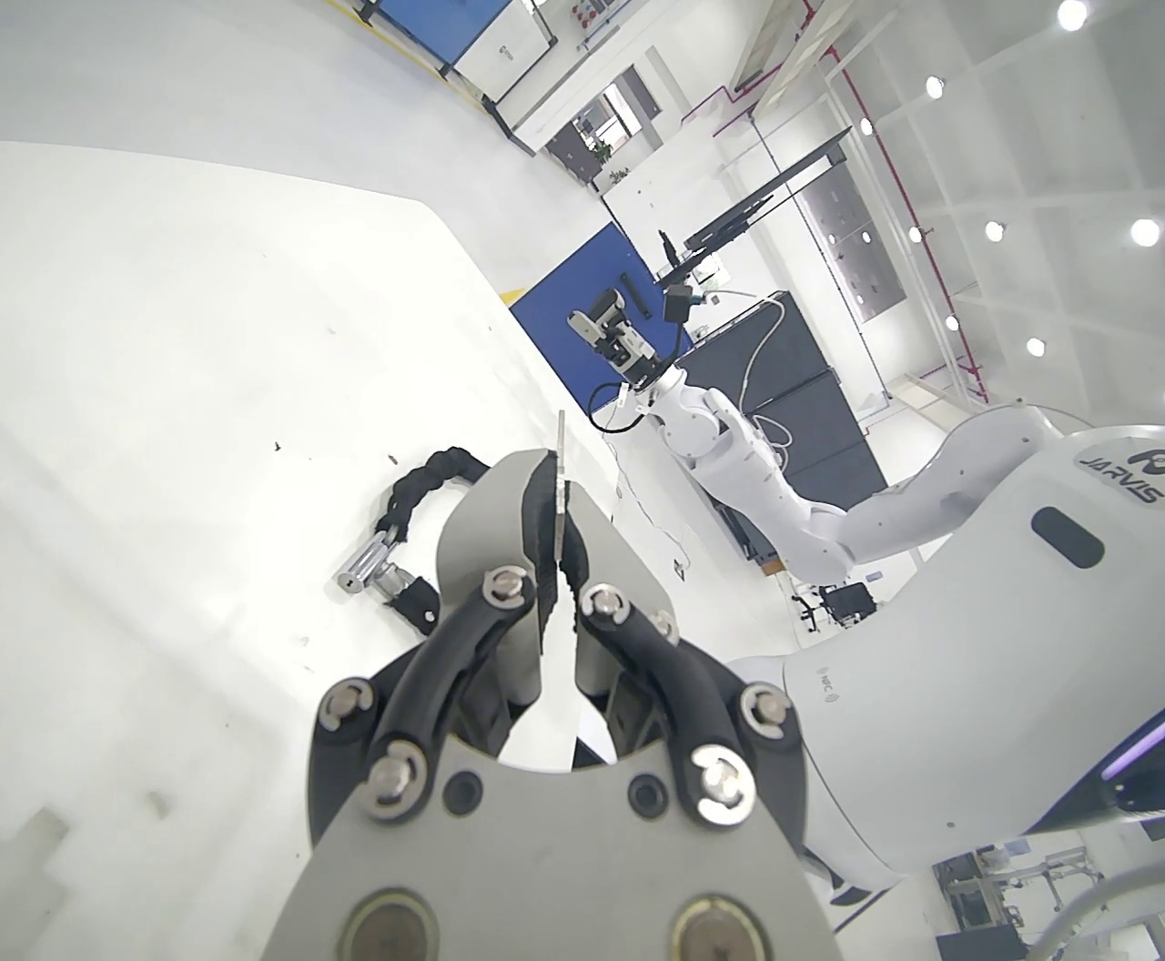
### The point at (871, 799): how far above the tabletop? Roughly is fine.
approx. 8 inches

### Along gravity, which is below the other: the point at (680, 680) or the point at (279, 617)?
the point at (279, 617)

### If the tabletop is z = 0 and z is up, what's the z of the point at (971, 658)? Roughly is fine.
approx. 12 inches

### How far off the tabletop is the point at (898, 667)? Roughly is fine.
approx. 10 inches

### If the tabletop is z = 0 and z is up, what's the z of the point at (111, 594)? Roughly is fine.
approx. 0 inches

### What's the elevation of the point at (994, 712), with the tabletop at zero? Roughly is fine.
approx. 12 inches

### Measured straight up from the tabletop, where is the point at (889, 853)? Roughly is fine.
approx. 7 inches

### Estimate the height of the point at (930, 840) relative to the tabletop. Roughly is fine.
approx. 9 inches

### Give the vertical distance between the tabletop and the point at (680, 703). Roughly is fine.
approx. 9 inches

